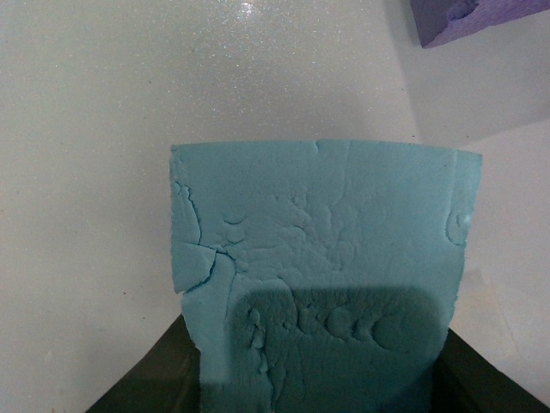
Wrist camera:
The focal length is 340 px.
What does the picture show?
It shows a blue-green piece with a creased, cracked face between dark gripper parts, over a pale shiny surface with part of a purple object in the top right corner.
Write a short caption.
A cracked blue-green piece sits above a pale, speckled surface.
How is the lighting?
The lighting is rather dim, with a small bright reflection near the top and a dark shadow low in the picture.
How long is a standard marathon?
A standard marathon is about 42.2 kilometres, or 26.2 miles, long.
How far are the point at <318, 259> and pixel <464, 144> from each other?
96 mm
